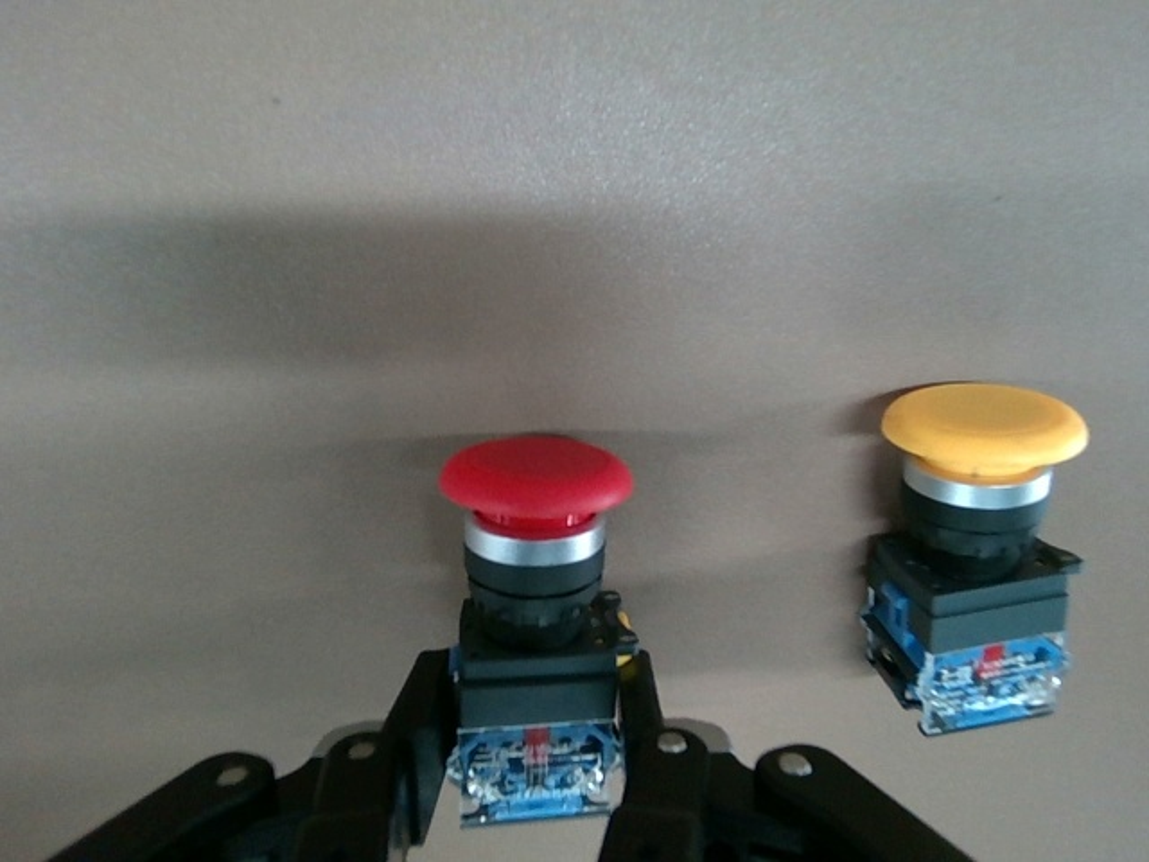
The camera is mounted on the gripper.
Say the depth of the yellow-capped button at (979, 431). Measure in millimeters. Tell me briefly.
The camera sees the yellow-capped button at (979, 431) at a depth of 144 mm.

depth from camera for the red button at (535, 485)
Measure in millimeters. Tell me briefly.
From the lens, the red button at (535, 485) is about 132 mm away.

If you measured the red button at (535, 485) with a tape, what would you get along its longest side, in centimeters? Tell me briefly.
Taking its longest dimension, the red button at (535, 485) measures about 3.8 cm.

